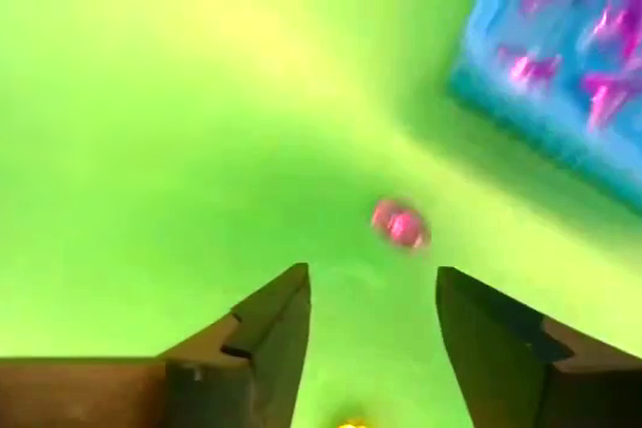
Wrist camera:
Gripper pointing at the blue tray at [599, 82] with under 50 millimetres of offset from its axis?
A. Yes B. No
B
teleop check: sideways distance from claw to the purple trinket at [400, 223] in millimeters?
9 millimetres right
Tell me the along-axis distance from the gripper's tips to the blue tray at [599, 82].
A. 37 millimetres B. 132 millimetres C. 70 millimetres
A
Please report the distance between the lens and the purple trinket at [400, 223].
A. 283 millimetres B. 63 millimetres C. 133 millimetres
C
